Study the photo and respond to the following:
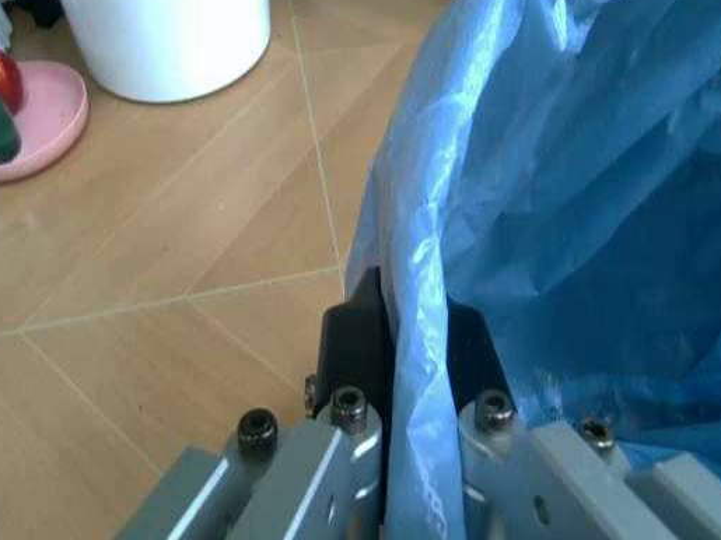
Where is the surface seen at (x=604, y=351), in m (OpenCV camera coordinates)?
(0.127, 0.032, 0.236)

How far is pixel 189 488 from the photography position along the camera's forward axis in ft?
0.256

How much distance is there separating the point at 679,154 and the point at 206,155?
2.176 feet

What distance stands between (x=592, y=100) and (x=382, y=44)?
2.551 ft

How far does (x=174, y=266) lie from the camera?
0.606 m

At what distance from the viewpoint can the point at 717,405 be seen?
21.0 cm

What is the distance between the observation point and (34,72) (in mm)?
773

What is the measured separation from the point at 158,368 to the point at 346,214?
0.968ft

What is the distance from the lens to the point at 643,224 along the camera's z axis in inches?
7.87

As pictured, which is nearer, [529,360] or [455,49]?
[455,49]

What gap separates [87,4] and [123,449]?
1.701ft

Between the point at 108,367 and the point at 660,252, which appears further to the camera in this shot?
the point at 108,367

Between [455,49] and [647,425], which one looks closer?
[455,49]

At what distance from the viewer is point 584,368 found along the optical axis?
0.243m

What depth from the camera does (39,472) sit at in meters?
0.466

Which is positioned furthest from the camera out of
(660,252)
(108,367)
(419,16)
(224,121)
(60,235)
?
(419,16)

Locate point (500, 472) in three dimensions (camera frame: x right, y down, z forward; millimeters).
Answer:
(26, 29, 84)

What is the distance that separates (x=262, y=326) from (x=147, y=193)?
0.261m

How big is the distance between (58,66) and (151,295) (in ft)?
1.380

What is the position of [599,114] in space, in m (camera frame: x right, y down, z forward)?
(0.091, -0.044, 0.173)

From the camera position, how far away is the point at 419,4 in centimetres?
97.3

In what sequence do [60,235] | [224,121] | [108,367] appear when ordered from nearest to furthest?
[108,367] < [60,235] < [224,121]

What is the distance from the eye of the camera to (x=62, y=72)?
76.8 cm
